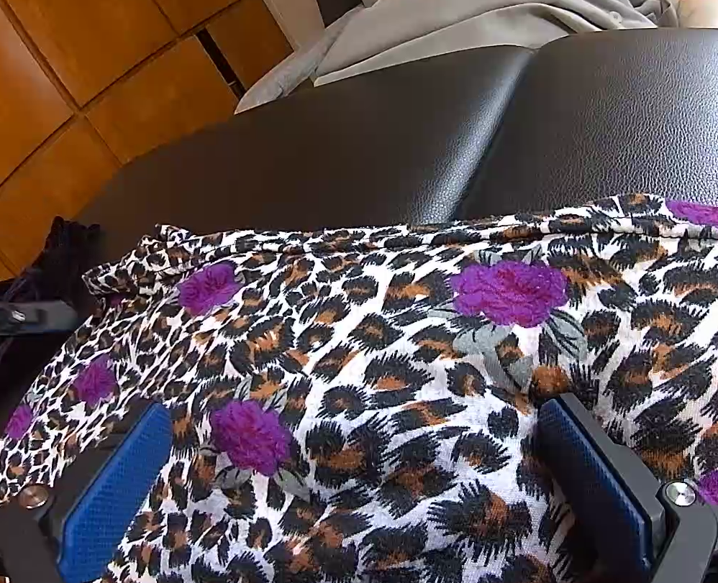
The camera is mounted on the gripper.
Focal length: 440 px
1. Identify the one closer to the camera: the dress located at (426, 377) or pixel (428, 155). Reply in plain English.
The nearer one is the dress located at (426, 377).
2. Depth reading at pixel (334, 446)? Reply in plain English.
Somewhere near 12.2 cm.
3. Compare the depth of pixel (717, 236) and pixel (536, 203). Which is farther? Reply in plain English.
Pixel (536, 203) is the farther one.
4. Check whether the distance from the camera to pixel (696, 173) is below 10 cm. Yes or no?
no
